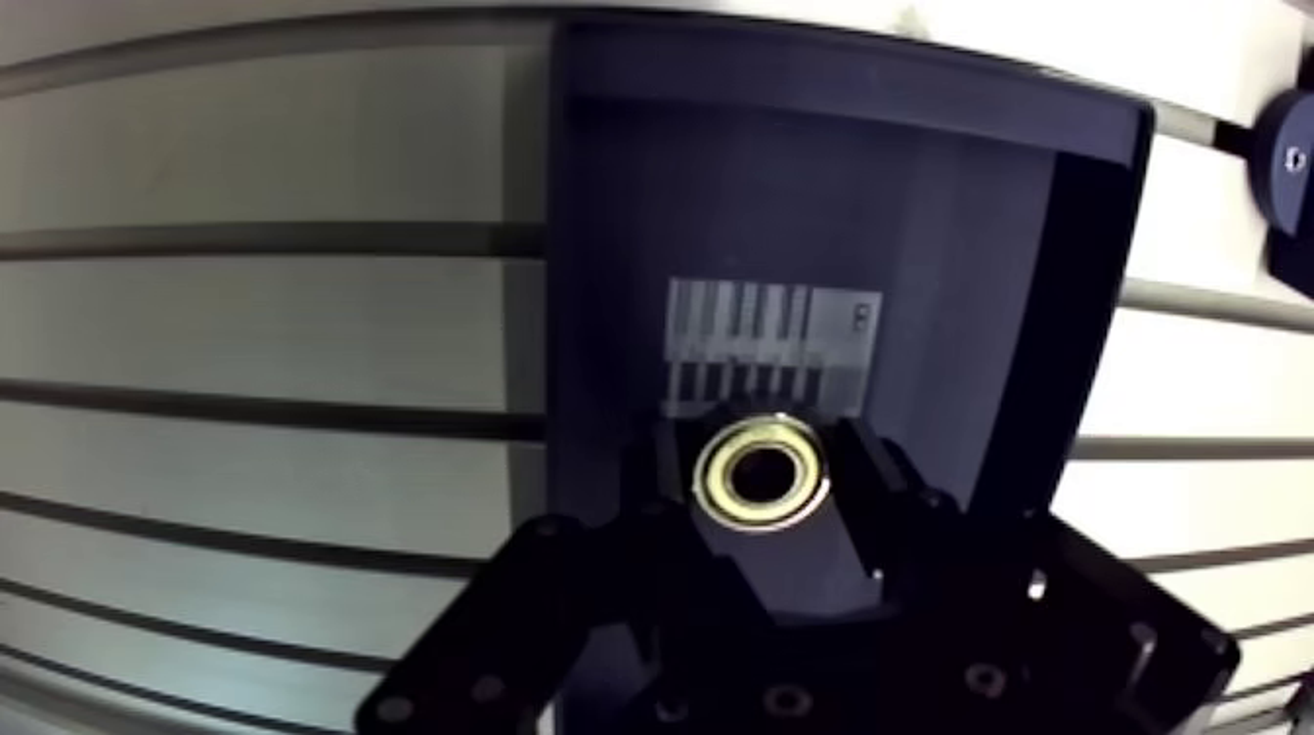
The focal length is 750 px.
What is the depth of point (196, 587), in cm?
22.3
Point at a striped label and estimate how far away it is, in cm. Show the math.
Position in the image: (773, 341)
Edge pixels: (665, 347), (873, 347)
Size in pixels = 873 − 665 = 208 px
True size ≈ 5.0 cm
Depth = focal length × true size ÷ size in pixels = 750 × 5.0 ÷ 208 = 18.0 cm
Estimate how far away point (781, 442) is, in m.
0.176
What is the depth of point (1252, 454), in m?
0.201
